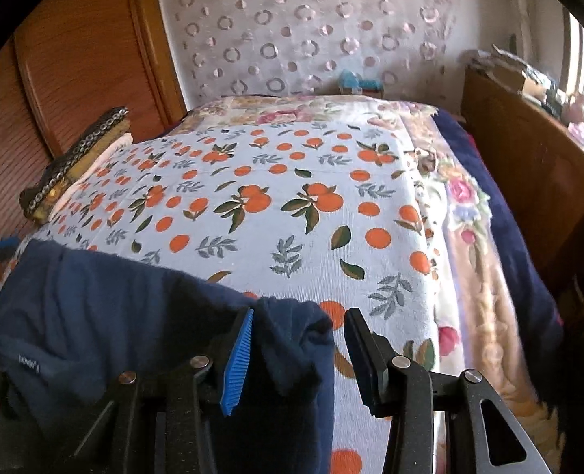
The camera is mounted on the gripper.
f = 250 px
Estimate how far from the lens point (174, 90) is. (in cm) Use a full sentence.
Seen from the camera, point (174, 90) lies at a depth of 182.6 cm.
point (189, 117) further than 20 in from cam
Yes.
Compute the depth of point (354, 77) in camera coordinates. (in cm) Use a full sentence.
Seen from the camera, point (354, 77) lies at a depth of 155.1 cm.
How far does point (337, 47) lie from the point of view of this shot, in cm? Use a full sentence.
From the lens, point (337, 47) is about 146.1 cm away.
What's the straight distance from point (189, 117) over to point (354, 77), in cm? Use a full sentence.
The estimated distance from point (354, 77) to point (189, 117) is 119.7 cm.
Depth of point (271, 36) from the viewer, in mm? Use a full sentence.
The distance between the lens and point (271, 36) is 1466 mm.
